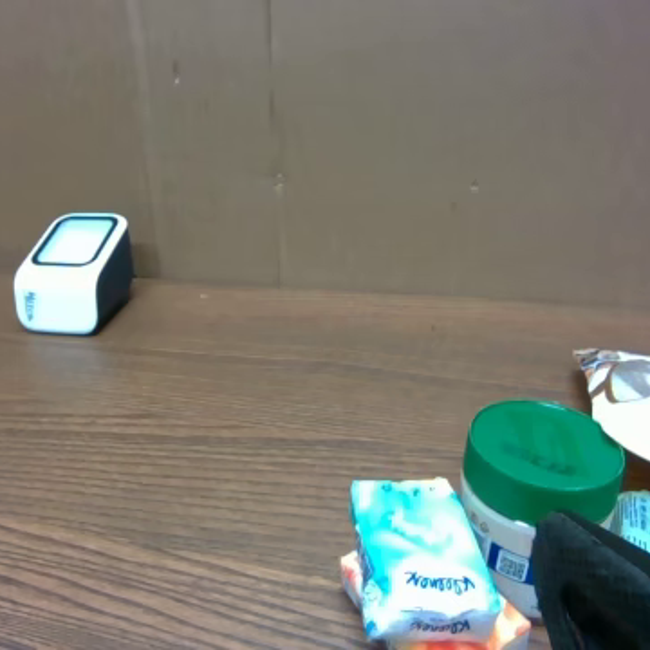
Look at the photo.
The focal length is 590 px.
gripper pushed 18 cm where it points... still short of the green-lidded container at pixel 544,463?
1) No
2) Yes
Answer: 1) No
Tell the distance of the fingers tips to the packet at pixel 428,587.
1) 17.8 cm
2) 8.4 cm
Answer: 1) 17.8 cm
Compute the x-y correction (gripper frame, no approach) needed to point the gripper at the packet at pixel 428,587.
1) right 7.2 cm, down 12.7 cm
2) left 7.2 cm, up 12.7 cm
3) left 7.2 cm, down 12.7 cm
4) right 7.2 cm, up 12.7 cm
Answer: 1) right 7.2 cm, down 12.7 cm
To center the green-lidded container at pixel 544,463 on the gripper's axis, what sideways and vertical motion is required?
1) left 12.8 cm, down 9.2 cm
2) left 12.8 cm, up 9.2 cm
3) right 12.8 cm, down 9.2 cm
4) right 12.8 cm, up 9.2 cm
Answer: 3) right 12.8 cm, down 9.2 cm
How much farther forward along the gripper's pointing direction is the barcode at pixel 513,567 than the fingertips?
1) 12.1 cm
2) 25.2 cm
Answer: 1) 12.1 cm
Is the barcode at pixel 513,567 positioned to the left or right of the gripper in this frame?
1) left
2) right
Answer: 2) right
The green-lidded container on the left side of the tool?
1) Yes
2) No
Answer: 2) No
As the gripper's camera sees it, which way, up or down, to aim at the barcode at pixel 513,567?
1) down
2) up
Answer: 1) down
